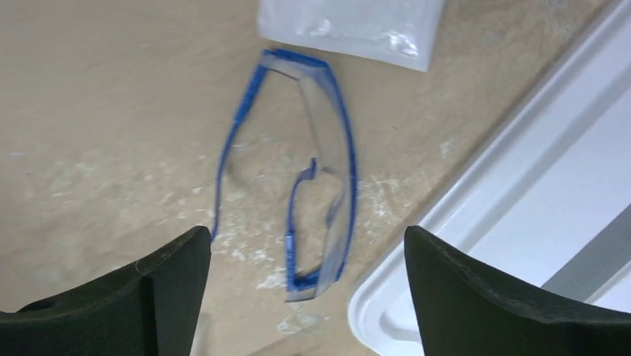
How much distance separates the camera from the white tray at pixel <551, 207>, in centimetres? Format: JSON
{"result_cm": 24}

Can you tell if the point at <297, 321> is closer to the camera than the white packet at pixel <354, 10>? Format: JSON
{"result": false}

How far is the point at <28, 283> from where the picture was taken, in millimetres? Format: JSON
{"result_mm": 253}

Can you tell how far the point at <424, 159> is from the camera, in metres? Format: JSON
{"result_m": 0.24}

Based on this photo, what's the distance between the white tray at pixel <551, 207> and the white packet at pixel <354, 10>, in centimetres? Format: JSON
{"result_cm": 17}

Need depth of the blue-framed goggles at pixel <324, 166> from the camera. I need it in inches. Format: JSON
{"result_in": 9}

